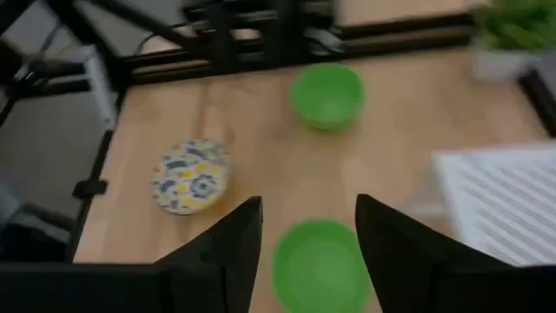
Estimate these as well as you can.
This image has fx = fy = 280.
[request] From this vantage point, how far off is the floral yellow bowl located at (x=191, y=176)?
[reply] 0.452 m
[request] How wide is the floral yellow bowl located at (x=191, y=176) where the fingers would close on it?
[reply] 0.113 m
